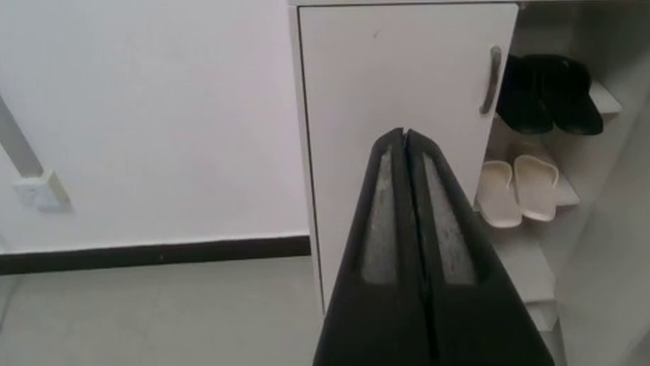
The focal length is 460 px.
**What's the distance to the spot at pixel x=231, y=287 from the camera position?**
The camera is 1049 millimetres from the spot at pixel x=231, y=287.

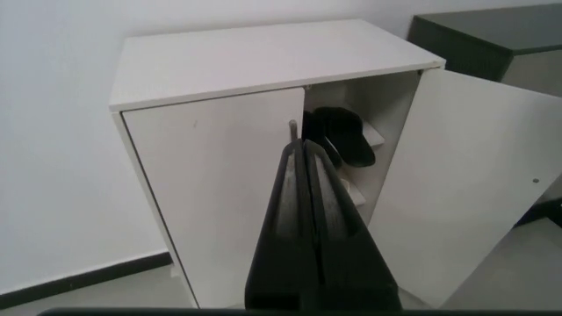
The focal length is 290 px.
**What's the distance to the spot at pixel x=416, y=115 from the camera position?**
The camera is 501 millimetres from the spot at pixel x=416, y=115.

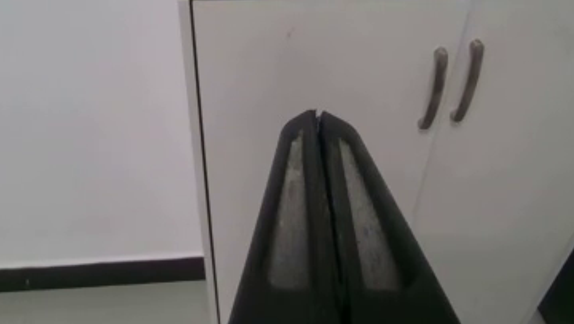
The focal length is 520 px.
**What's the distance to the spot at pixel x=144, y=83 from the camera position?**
The camera is 743 millimetres from the spot at pixel x=144, y=83.

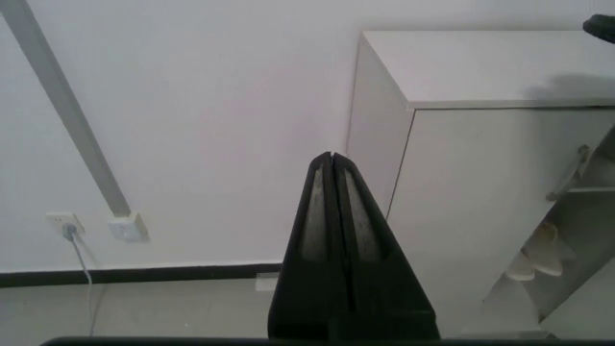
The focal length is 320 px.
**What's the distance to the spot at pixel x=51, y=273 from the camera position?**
The camera is 883 millimetres from the spot at pixel x=51, y=273.

